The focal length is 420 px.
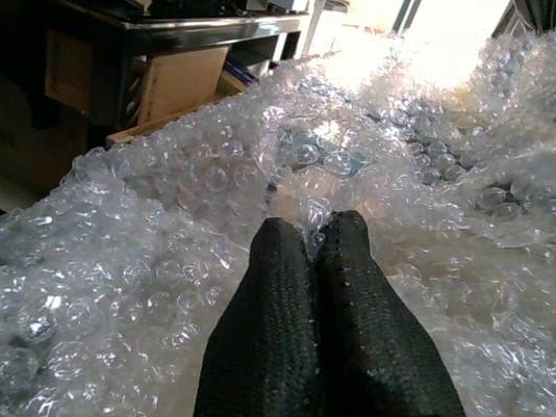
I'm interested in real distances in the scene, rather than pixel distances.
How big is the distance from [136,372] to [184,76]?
993 mm

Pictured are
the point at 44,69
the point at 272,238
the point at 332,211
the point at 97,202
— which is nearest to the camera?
the point at 272,238

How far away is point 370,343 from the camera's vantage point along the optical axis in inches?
2.31

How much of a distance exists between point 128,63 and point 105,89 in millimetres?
69

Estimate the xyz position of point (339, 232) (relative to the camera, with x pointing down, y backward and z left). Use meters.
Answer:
(0.005, -0.085, -0.012)

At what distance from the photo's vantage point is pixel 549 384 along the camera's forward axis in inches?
4.29

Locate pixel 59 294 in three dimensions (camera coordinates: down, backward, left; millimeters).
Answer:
(23, -113, 59)

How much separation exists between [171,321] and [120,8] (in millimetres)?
841

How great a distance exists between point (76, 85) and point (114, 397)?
938 mm

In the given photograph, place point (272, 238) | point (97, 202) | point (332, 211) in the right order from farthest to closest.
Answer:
1. point (97, 202)
2. point (332, 211)
3. point (272, 238)

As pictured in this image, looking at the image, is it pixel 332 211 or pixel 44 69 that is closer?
pixel 332 211

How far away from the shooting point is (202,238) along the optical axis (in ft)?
0.440

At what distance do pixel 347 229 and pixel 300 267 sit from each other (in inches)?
0.76

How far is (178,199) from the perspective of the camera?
14.4 cm

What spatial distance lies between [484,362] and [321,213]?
0.058 m

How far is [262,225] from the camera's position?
8.3 cm

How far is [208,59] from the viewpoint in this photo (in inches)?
43.22

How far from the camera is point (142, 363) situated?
0.355 ft

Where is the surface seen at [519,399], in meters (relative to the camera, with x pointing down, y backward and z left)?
(0.048, -0.105, -0.060)

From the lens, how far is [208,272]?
0.409 feet

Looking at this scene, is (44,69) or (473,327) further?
(44,69)

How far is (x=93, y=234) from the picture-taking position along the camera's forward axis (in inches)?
5.19

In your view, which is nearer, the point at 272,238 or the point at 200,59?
the point at 272,238
